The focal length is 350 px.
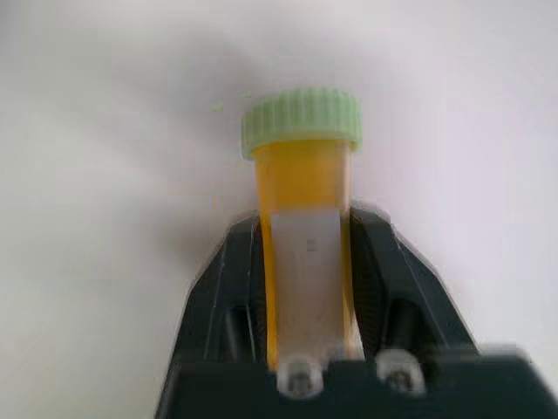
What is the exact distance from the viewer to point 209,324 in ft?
0.200

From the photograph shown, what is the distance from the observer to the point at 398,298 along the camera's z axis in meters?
0.063

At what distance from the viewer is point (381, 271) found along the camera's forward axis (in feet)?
0.222

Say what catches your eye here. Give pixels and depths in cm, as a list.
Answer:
- yellow tube (304,187): 8.3 cm

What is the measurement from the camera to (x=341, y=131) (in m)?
0.083

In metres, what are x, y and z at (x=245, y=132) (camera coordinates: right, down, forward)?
(-0.008, -0.019, 0.088)

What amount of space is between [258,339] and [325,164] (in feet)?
0.140

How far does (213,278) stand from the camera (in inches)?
2.73

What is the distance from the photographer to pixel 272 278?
8.7 centimetres

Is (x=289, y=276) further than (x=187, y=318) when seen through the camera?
Yes

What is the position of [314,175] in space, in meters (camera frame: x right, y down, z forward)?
(0.009, -0.008, 0.083)

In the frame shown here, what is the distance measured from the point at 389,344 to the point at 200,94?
100 mm

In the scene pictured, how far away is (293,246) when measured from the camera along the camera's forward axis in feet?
0.277

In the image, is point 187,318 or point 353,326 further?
point 353,326

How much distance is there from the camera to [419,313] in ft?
0.202

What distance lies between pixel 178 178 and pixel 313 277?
6.0 centimetres

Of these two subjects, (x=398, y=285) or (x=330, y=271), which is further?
(x=330, y=271)
